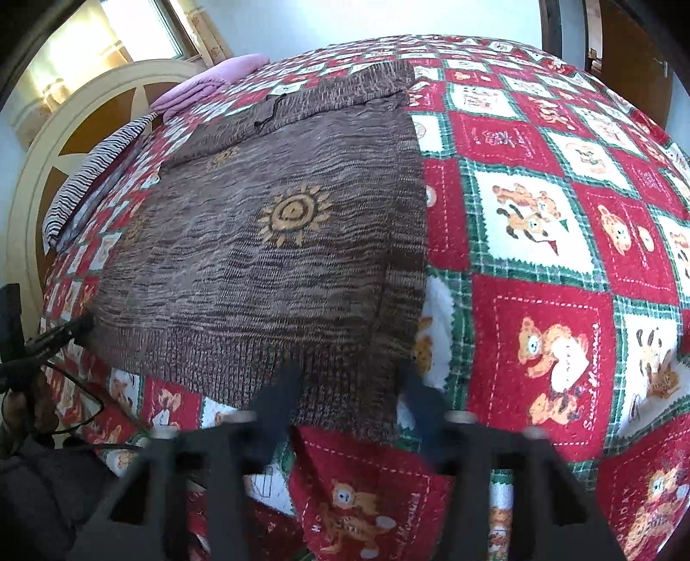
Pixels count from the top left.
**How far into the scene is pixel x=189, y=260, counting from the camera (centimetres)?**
approx. 19.2 cm

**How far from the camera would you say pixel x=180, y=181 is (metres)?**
approx. 0.301 m

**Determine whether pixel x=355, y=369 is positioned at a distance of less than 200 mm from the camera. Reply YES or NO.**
YES

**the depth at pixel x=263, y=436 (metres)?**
approx. 0.070 m

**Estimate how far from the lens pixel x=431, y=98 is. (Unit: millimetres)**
approx. 241 mm

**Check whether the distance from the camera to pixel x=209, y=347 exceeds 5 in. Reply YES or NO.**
YES

